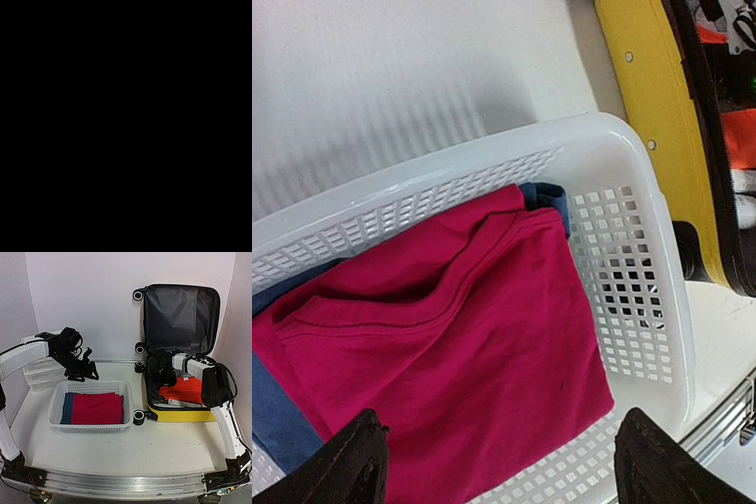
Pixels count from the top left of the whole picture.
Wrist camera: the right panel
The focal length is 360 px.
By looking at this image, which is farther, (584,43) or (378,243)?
(584,43)

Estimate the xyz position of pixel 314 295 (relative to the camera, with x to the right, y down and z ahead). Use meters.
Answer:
(-0.110, 0.026, 0.188)

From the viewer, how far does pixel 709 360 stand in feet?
1.38

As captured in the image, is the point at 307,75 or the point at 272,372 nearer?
the point at 272,372

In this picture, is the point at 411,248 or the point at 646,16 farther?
the point at 646,16

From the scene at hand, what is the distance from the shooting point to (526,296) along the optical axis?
9.80 inches

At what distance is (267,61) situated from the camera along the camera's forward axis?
203 millimetres

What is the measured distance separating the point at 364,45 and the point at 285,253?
0.18 metres

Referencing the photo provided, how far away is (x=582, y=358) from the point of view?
0.27 m

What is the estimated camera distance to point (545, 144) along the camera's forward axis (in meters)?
0.19

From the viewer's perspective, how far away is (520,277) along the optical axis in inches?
9.64

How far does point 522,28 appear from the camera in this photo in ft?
0.93

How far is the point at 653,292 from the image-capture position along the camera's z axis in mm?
245

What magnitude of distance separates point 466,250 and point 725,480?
2.126 feet

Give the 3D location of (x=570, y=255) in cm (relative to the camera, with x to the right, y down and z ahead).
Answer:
(5.0, 0.3, 26.4)

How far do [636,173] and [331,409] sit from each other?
0.25m

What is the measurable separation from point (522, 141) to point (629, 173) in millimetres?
82
